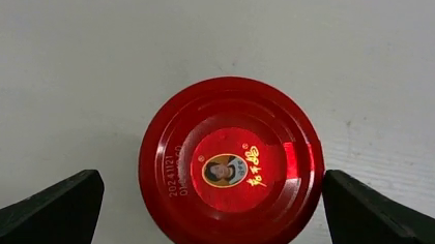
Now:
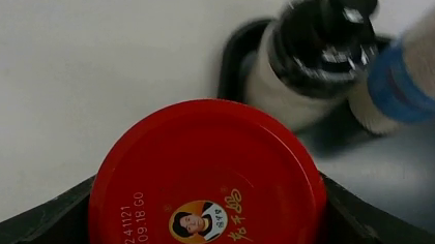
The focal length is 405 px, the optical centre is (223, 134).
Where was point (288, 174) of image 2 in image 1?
moved
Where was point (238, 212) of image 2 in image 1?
moved
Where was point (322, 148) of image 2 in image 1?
out of view
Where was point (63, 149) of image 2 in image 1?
out of view
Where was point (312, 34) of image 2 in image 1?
out of view
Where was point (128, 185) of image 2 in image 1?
moved
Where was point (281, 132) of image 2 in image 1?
moved
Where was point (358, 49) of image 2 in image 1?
out of view
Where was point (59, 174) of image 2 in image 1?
out of view
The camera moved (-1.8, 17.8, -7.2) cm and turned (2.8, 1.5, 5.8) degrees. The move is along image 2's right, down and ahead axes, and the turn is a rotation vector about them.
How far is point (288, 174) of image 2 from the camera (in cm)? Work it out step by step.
Same point in image 1: it moved, so can't triangulate
Estimated depth ≈ 11.3 cm
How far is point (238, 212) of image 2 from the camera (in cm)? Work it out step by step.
Same point in image 1: it moved, so can't triangulate
Estimated depth ≈ 11.0 cm
